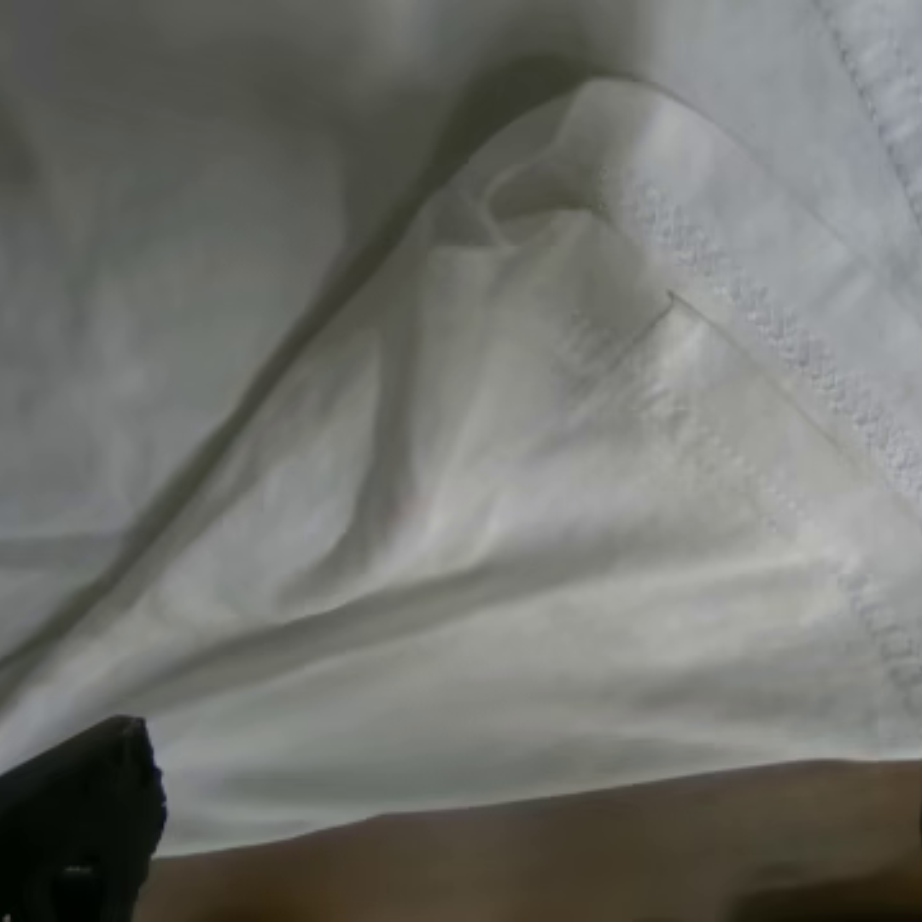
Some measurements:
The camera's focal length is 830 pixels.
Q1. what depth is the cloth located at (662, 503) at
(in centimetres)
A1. Around 16.4 centimetres.

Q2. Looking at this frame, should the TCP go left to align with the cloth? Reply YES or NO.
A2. NO

